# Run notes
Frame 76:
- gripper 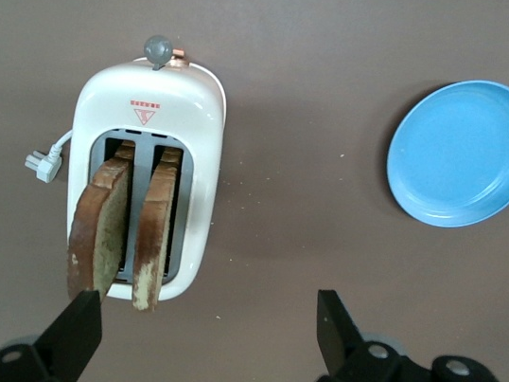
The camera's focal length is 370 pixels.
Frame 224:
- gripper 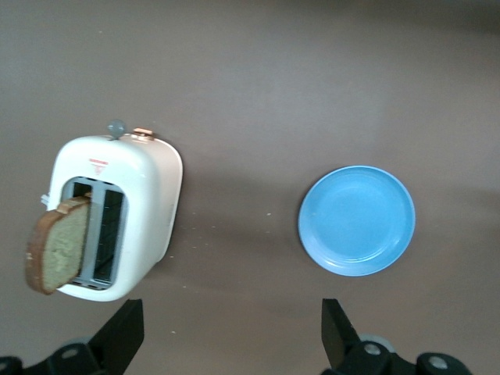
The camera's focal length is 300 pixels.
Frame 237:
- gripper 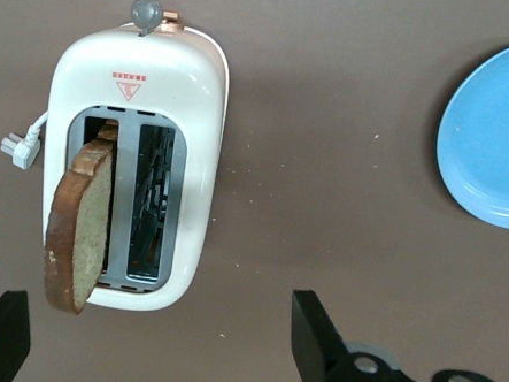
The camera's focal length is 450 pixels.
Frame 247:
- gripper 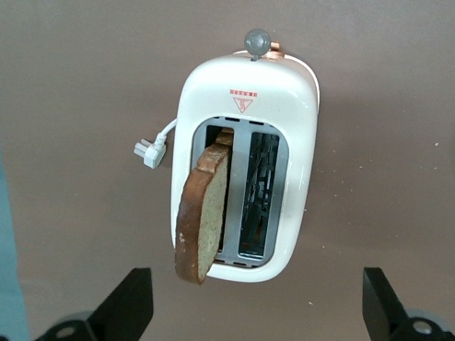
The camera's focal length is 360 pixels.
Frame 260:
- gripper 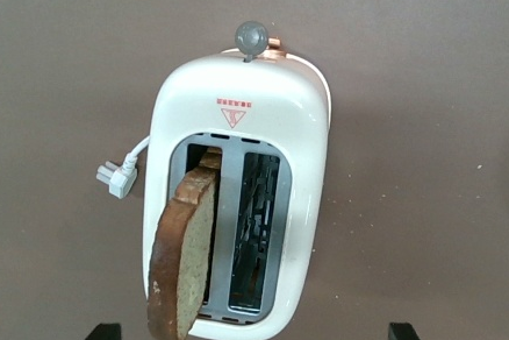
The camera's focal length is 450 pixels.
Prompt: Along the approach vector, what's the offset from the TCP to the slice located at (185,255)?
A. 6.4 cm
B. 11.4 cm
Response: B

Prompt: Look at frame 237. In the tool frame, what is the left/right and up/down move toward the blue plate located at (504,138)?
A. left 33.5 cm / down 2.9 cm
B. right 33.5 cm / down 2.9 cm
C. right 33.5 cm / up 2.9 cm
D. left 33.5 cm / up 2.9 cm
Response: C

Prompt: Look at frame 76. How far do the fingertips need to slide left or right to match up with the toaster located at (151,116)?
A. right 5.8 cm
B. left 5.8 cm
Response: B

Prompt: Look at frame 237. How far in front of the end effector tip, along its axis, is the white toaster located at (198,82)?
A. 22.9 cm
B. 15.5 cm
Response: B

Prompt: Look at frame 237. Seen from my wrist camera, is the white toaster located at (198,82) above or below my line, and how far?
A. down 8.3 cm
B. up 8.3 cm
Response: B

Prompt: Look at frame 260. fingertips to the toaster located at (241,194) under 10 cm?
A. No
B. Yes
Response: A

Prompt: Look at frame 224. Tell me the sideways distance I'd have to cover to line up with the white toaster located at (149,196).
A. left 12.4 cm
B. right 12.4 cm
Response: A

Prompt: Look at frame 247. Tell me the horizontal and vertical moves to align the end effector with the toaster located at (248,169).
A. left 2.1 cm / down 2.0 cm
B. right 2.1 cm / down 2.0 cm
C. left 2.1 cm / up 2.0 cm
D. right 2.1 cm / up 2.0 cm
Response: C

